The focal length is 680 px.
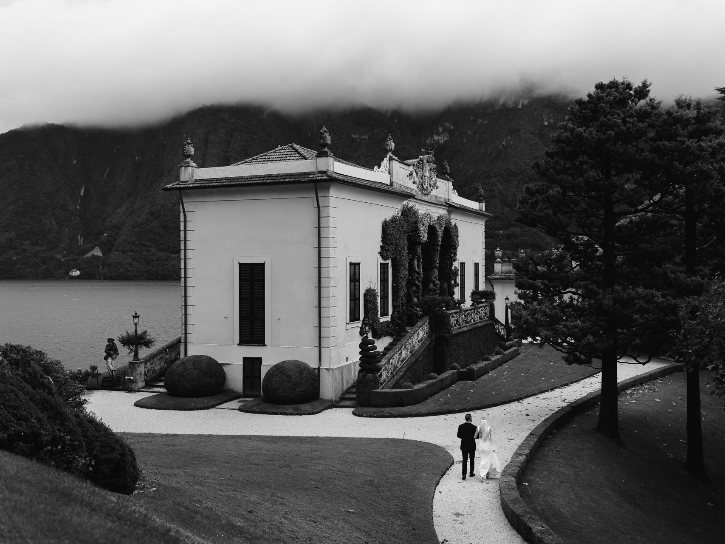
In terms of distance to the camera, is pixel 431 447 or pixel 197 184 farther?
pixel 197 184

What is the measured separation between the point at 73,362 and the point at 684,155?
1951 inches

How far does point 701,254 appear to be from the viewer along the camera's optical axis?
21593 mm

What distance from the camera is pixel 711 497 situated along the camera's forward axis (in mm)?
19699

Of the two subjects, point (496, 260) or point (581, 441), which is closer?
point (581, 441)

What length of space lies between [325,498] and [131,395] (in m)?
14.3

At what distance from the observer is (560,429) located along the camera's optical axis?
21.2m

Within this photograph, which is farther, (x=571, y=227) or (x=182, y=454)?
(x=571, y=227)

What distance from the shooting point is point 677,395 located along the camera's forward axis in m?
29.4

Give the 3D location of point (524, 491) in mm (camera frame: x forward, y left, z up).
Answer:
(14779, -3536, -4793)

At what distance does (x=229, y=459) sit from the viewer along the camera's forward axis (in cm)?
1486

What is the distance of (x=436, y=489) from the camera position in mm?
14355

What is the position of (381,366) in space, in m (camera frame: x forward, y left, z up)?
(23.32, -0.66, -3.24)

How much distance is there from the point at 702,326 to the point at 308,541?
452 inches

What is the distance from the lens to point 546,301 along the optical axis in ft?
71.0

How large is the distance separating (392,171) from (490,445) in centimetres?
1568

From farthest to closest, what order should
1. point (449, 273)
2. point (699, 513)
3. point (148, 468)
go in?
point (449, 273), point (699, 513), point (148, 468)

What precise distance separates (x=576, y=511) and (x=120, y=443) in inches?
383

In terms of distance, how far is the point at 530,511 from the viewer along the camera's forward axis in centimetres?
1247

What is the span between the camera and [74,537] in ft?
21.6

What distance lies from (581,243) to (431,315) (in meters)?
8.73

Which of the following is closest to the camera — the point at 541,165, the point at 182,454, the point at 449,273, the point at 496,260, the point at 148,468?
the point at 148,468

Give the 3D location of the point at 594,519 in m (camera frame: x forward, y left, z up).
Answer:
(14.41, -4.96, -5.28)
